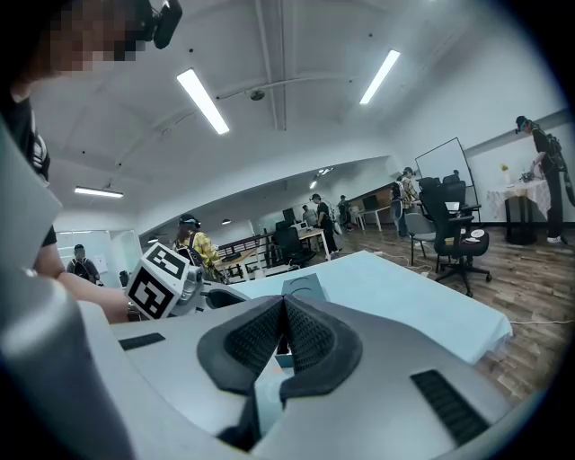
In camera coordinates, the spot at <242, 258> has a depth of 7.1 ft.
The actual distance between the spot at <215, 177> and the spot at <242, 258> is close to 7.2 ft.
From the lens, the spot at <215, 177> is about 9.9 ft away.
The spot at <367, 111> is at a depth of 8.5 ft.
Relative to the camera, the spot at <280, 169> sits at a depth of 10.1 ft.
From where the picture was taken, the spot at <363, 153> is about 10.0 ft away.
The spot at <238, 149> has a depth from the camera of 9.8 ft.
